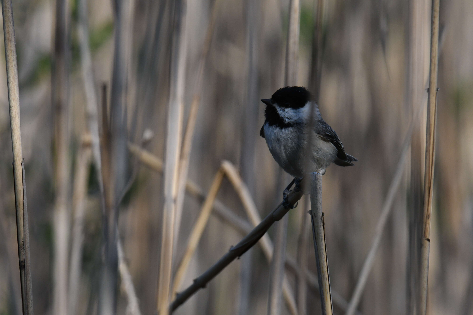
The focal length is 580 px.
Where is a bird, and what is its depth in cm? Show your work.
Pixel: (296, 134)
Edges: (272, 96), (326, 168)
Apparent size = sqrt((326 - 272)**2 + (168 - 96)**2) = 90 px
True size ~ 5.9 cm
Depth = focal length * true size / apparent size = 580 * 5.9 / 90 = 38.0 cm
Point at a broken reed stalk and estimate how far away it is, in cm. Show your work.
Pixel: (236, 250)
Edges: (171, 308), (301, 192)
Apparent size = sqrt((301 - 171)**2 + (308 - 192)**2) = 174 px
True size ~ 8.6 cm
Depth = focal length * true size / apparent size = 580 * 8.6 / 174 = 28.7 cm
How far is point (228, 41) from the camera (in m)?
0.49
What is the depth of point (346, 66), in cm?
47.0
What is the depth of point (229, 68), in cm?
49.5
